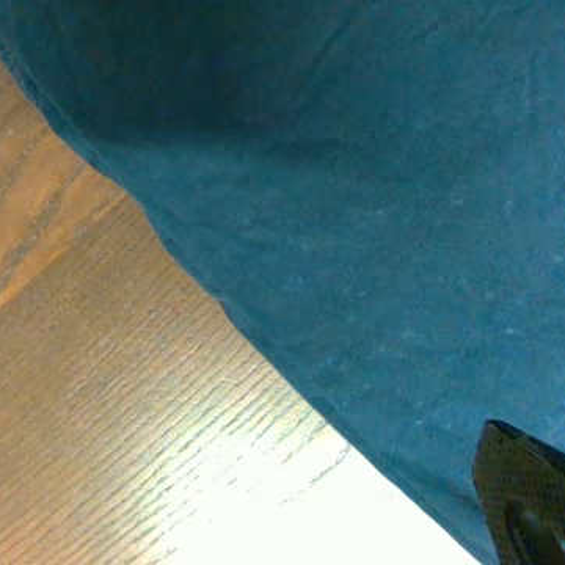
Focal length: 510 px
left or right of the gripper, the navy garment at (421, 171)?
Right for the navy garment at (421, 171).
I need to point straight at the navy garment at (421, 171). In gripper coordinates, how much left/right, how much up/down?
It's 8.7 cm right and 2.2 cm up.
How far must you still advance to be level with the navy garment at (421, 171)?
I'd say 15.0 cm.
